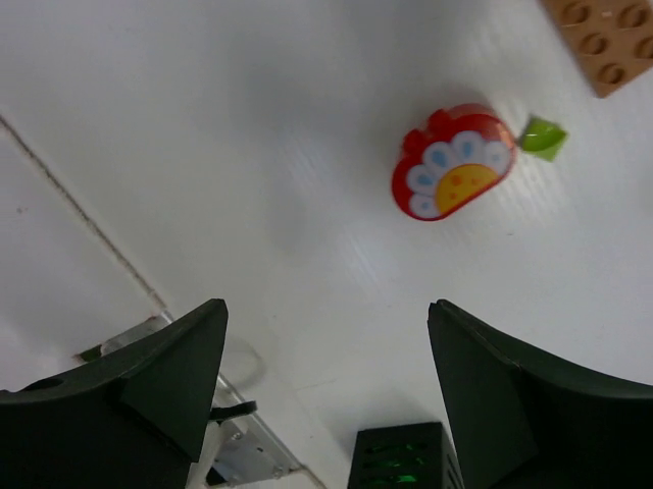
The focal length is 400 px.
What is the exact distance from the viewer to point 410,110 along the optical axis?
0.214 meters

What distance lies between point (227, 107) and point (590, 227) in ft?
0.718

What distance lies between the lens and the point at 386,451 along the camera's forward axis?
31.6cm

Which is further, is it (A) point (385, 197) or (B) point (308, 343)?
(B) point (308, 343)

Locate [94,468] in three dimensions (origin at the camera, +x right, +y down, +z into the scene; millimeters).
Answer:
(-40, 37, 66)

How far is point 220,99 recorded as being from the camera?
23.4 cm

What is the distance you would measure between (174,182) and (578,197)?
24.5cm

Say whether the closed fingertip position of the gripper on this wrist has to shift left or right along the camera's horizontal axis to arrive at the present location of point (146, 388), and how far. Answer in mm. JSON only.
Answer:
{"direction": "left", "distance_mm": 37}

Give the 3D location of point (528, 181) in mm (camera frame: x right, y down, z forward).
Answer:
(106, -37, 219)

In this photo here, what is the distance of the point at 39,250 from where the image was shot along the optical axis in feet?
1.044

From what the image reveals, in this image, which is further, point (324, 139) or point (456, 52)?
point (324, 139)

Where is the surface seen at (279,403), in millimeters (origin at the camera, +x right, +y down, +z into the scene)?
(-48, 136, 351)

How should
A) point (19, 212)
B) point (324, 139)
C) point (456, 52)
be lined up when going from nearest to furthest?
point (456, 52) → point (324, 139) → point (19, 212)

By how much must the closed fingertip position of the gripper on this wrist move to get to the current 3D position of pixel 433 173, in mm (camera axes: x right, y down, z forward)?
(51, -59, 48)

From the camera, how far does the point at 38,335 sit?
0.371 meters

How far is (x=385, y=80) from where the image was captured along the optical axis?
8.28 inches

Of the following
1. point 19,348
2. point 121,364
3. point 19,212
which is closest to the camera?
point 121,364

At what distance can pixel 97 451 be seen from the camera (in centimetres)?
6.7

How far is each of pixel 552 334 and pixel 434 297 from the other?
0.080 meters

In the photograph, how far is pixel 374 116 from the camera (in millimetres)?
220

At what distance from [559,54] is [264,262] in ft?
0.683

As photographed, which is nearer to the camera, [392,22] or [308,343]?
[392,22]

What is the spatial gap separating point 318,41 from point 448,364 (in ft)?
0.565

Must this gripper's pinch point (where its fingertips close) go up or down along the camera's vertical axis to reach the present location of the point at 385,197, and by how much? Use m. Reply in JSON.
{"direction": "up", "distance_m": 0.053}

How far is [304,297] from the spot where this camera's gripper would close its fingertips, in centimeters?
14.3

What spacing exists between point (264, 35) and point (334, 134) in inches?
2.50

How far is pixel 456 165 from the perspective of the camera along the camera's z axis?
7.59 inches
